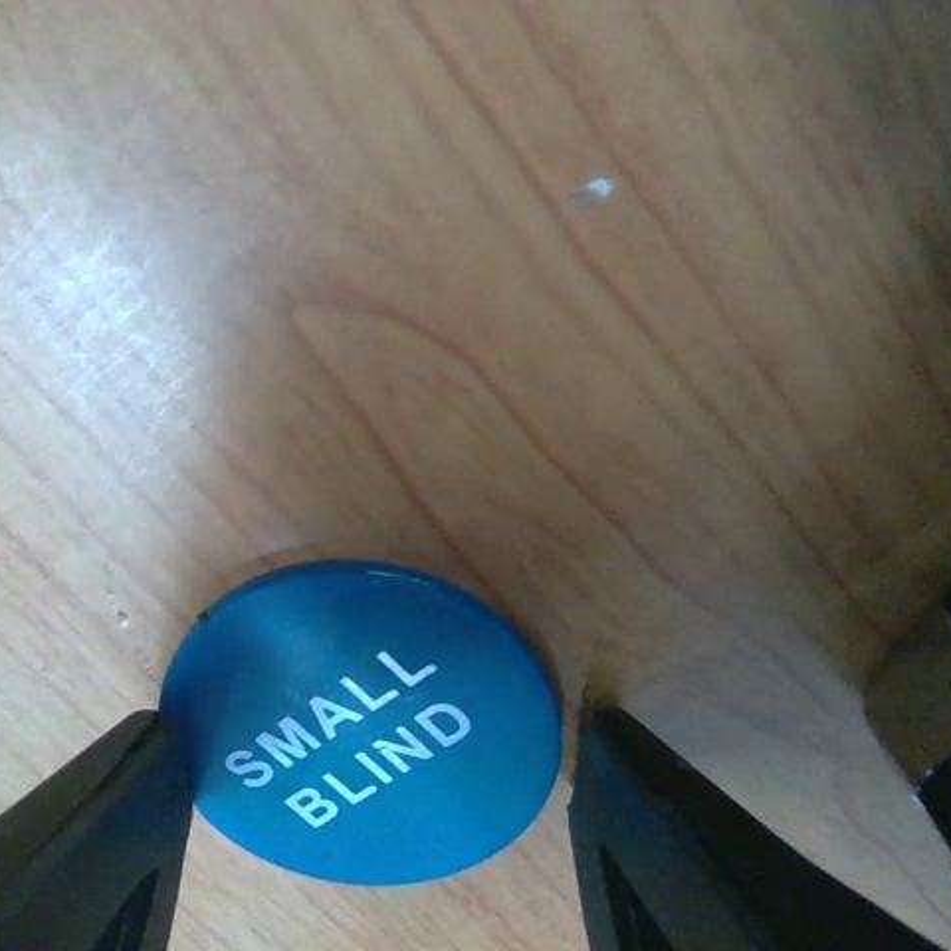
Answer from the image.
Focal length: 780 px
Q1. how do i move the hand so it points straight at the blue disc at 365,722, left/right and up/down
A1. Left: 0.1 cm and up: 0.6 cm.

